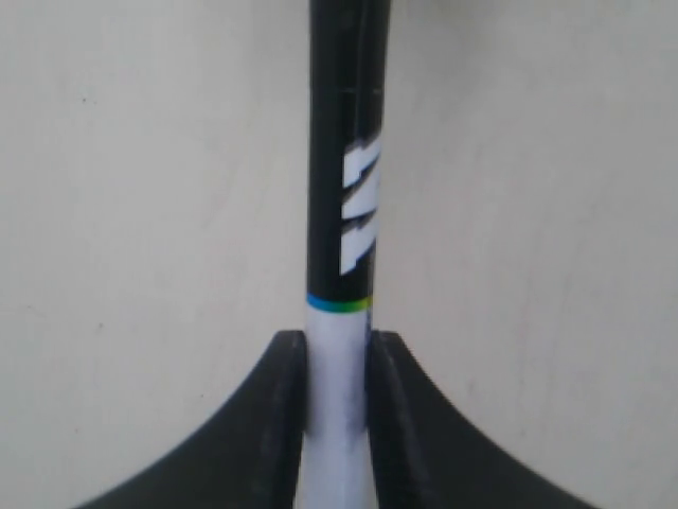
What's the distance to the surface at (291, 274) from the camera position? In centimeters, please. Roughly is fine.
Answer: Seen from the camera, the surface at (291, 274) lies at a depth of 15 centimeters.
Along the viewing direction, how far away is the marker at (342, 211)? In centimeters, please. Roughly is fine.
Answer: Seen from the camera, the marker at (342, 211) lies at a depth of 10 centimeters.
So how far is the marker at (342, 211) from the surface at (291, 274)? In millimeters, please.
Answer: The straight-line distance between the marker at (342, 211) and the surface at (291, 274) is 61 millimeters.
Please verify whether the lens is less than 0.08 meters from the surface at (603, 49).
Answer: No.
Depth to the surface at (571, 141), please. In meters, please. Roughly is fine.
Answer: The distance between the lens and the surface at (571, 141) is 0.12 meters.
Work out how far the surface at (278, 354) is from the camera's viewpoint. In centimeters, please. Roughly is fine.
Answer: The surface at (278, 354) sits 10 centimeters from the camera.
